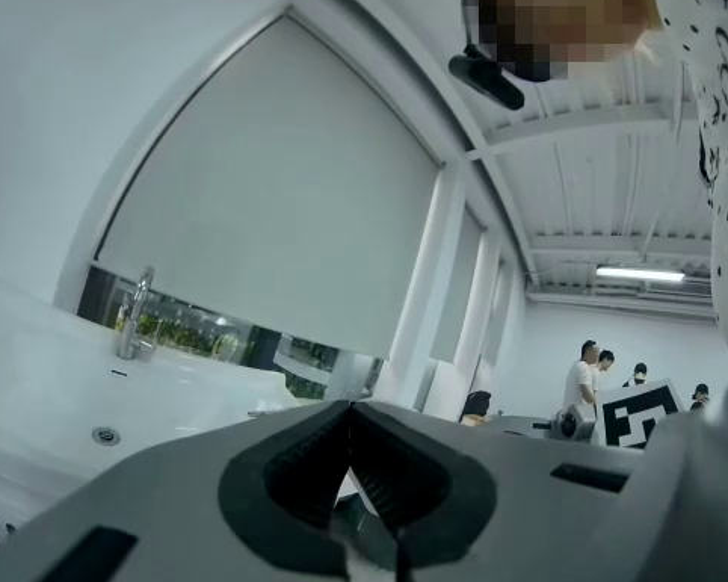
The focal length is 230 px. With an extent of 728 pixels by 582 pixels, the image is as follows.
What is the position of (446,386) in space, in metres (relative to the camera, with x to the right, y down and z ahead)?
(0.806, 0.921, 2.079)

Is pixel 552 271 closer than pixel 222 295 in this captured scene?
No

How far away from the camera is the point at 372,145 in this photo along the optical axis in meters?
1.185

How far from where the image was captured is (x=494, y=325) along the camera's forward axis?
2.712 m

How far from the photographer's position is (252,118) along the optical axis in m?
0.741

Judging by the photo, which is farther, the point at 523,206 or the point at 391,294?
the point at 523,206

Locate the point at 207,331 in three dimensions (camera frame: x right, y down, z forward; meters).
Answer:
(-0.727, 0.195, 0.919)

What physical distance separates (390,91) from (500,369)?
3183 millimetres

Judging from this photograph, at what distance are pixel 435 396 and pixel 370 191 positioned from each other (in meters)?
1.950

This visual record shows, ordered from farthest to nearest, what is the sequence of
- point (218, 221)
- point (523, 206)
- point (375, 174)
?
point (523, 206) > point (375, 174) > point (218, 221)

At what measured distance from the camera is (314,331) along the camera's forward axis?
1.051 metres

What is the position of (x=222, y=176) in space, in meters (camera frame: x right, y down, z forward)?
(-0.523, -0.434, 0.707)

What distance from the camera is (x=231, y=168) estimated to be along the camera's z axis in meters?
0.725

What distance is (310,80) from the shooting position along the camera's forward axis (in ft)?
2.885

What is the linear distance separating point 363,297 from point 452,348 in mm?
1265

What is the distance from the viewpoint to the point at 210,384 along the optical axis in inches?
21.47

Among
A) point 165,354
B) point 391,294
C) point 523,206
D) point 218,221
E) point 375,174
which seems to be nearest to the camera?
point 165,354

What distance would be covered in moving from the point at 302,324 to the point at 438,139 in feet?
5.218

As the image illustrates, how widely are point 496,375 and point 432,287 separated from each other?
6.637 ft

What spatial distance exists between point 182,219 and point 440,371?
7.615 feet

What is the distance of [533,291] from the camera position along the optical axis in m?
3.343

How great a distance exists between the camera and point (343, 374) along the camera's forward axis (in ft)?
5.372

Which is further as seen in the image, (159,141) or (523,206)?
(523,206)
